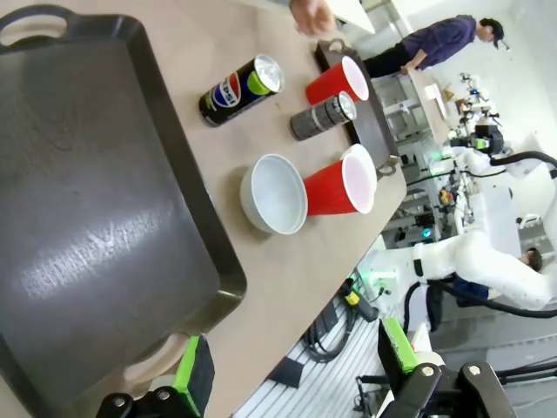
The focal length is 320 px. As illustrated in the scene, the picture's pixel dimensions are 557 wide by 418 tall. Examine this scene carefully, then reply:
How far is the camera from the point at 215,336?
38.2 centimetres

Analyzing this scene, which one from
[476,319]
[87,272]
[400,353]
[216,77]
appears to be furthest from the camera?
[476,319]

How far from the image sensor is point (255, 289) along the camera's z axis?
0.46 m

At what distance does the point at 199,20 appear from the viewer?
0.46 metres

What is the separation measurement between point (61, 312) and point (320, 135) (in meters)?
0.63

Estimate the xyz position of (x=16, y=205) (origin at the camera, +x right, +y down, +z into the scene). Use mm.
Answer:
(-217, -9, 206)

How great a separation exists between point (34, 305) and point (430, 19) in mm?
3830

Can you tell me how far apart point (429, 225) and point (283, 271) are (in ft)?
9.19

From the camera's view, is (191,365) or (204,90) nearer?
(191,365)

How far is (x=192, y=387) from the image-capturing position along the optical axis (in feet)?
0.31

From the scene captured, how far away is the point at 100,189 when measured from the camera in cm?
28.3

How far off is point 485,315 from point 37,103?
4.74 metres

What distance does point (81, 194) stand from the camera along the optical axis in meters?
0.26

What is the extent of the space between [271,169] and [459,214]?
268.6cm

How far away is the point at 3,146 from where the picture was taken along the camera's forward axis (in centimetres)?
20.0

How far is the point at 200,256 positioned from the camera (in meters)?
0.38

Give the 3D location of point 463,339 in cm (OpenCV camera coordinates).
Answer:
(249.8, 160.4, 336.6)

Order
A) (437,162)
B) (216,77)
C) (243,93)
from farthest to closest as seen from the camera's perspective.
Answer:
(437,162) → (216,77) → (243,93)

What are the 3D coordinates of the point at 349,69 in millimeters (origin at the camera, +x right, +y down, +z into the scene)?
(170, -320, 627)

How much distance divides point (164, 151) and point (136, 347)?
0.742 feet

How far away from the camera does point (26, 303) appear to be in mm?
200

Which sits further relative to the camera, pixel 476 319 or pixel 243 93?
pixel 476 319

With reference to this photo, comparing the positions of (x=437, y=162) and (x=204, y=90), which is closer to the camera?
(x=204, y=90)
